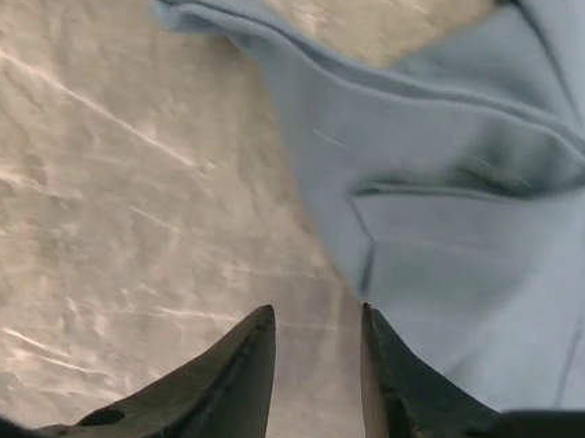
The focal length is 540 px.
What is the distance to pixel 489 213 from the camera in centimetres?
16.6

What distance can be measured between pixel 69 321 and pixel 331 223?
0.343 ft

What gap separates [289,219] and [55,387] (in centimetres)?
12.4

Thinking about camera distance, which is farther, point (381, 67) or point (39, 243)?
point (39, 243)

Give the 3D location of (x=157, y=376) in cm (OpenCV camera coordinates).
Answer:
(-5.3, 6.3, 21.5)

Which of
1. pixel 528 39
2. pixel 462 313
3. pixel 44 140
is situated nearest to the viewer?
pixel 528 39

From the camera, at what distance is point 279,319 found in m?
0.197

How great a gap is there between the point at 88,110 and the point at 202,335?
0.089 m

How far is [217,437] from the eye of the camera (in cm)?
8.7

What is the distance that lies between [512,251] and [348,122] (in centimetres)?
7.1

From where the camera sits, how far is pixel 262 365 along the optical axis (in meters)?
0.134

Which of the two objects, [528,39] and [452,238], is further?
[452,238]

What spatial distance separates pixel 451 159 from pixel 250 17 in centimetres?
6.8

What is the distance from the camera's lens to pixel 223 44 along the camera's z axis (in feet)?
0.491

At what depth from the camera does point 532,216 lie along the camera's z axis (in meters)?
0.165

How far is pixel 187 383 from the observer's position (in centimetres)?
9.2

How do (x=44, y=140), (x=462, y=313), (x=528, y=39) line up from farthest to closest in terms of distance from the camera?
1. (x=462, y=313)
2. (x=44, y=140)
3. (x=528, y=39)

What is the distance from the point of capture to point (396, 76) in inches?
5.77

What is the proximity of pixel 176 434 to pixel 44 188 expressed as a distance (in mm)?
128

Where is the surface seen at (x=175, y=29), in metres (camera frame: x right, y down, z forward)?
(-0.029, -0.048, 0.141)

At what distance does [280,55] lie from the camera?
14.5 centimetres

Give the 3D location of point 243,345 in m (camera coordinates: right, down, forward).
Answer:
(-0.010, 0.027, 0.113)
